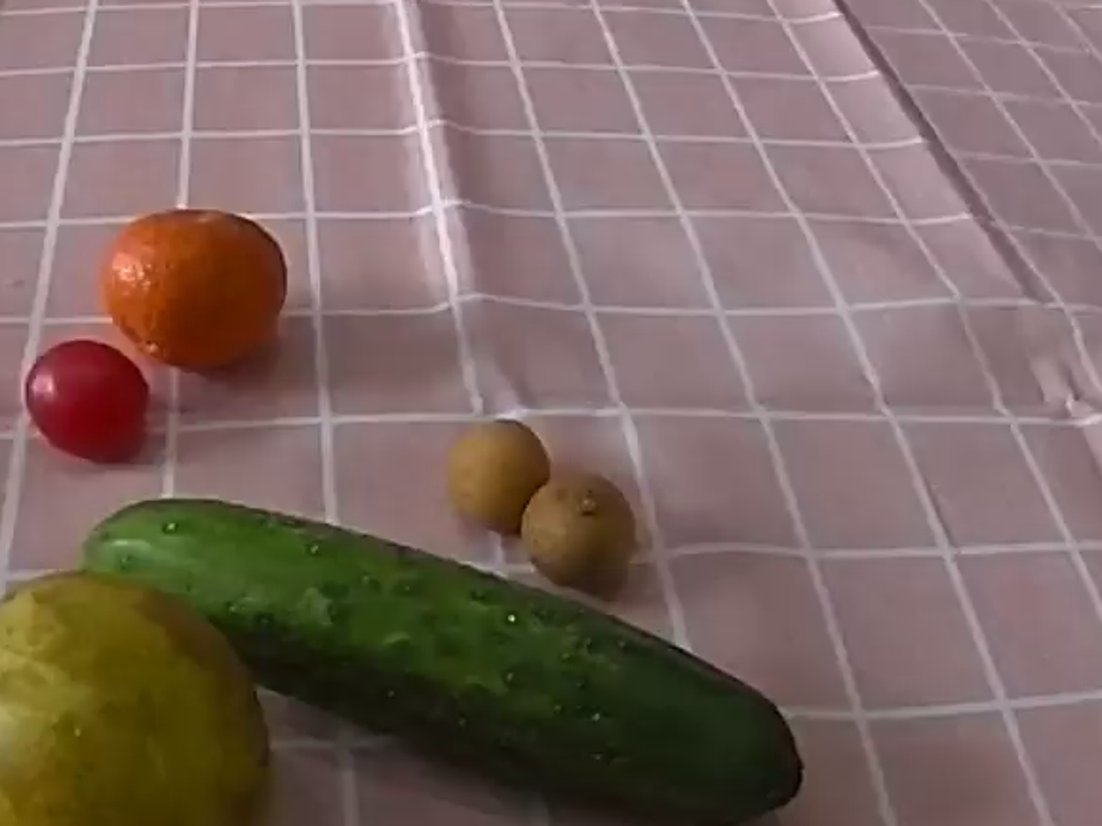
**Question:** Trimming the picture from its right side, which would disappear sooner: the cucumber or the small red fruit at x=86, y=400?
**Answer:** the cucumber

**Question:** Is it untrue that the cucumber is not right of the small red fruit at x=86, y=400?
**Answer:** yes

